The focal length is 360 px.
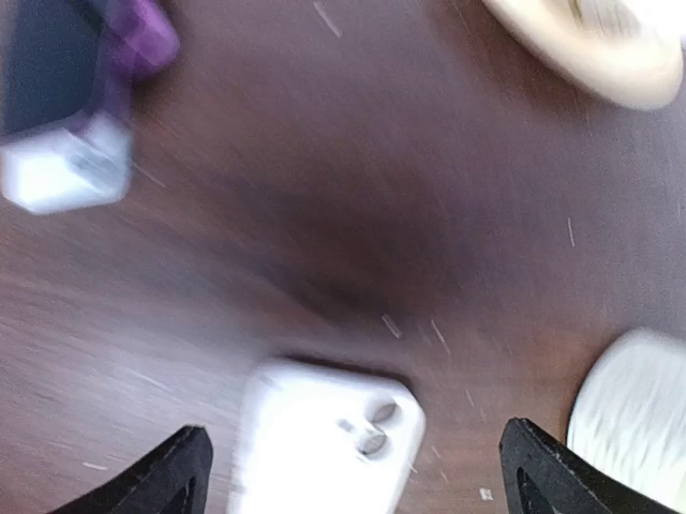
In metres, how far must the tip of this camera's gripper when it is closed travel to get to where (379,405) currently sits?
0.08

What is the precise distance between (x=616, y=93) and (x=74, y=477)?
397 mm

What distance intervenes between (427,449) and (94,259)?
0.639 ft

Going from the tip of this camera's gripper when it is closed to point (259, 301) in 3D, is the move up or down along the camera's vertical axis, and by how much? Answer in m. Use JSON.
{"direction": "up", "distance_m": 0.034}

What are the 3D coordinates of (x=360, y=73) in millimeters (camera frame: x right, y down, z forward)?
(6, -89, 163)

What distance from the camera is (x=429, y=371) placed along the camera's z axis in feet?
0.56

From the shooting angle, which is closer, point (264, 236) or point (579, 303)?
point (264, 236)

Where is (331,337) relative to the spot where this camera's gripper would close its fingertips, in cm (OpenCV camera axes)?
(-0.9, -1.7, 7.1)

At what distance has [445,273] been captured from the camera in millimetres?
169

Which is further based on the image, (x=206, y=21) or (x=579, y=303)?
(x=579, y=303)

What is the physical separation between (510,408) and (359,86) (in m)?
0.19

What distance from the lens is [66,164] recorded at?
13.8 cm

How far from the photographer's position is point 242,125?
15.7cm

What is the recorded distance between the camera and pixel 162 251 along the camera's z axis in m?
0.15

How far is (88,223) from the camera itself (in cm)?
14.8

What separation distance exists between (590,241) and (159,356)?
0.24m

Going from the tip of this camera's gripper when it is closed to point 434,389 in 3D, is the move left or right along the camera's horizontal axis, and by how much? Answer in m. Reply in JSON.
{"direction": "right", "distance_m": 0.041}

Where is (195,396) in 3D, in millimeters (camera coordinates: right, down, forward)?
(-74, 68, 156)

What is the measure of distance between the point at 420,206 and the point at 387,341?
6.5 centimetres

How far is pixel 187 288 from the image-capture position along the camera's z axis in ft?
0.51

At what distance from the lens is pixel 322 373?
163 millimetres

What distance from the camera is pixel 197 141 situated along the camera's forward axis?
0.508ft

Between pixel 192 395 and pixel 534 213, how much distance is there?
0.645 ft

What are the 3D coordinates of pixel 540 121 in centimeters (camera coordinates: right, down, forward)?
(10.8, -7.5, 17.5)
